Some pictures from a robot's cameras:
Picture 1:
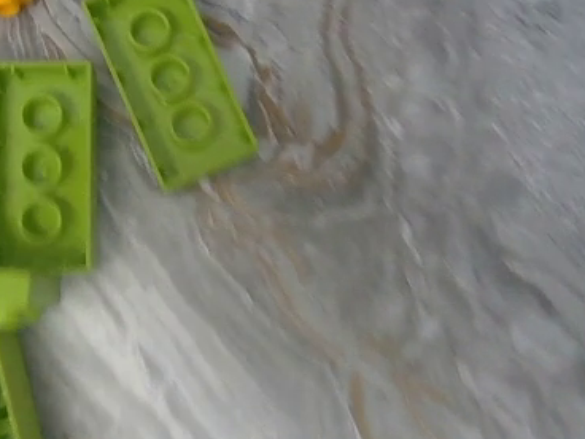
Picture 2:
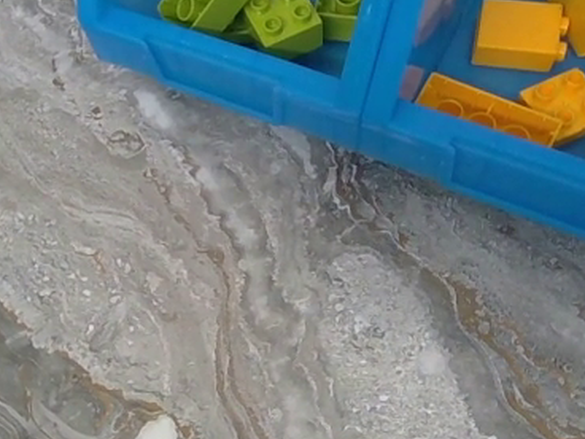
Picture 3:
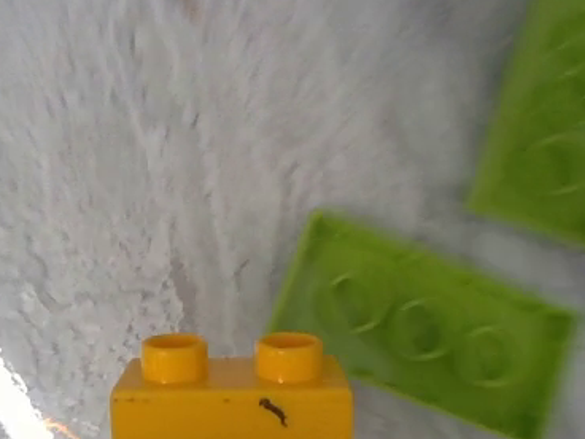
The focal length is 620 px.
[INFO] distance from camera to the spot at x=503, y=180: 14.4 centimeters
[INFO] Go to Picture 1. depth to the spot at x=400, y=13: 21.2 centimeters
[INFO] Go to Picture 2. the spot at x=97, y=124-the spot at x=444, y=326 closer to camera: the spot at x=444, y=326
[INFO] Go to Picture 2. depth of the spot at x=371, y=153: 29.7 centimeters
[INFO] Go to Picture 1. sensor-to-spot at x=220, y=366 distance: 19.3 centimeters
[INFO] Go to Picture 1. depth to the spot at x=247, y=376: 19.3 centimeters
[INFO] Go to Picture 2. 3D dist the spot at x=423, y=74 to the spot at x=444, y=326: 11.8 centimeters
